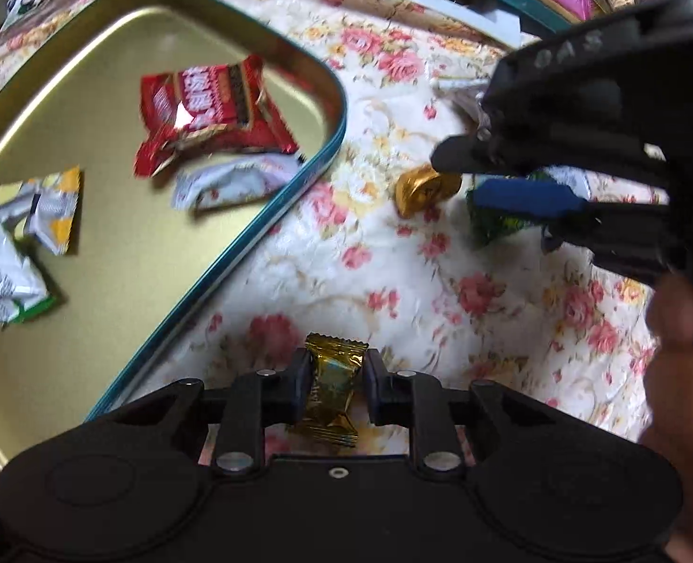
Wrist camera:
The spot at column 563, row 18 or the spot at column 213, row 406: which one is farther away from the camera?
the spot at column 563, row 18
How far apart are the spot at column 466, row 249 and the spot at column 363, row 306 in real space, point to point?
65 millimeters
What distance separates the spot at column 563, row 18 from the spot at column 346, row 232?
251 millimeters
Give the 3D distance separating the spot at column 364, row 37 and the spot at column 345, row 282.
156 millimeters
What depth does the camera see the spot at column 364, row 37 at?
184 millimeters
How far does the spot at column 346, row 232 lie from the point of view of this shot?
174 millimeters
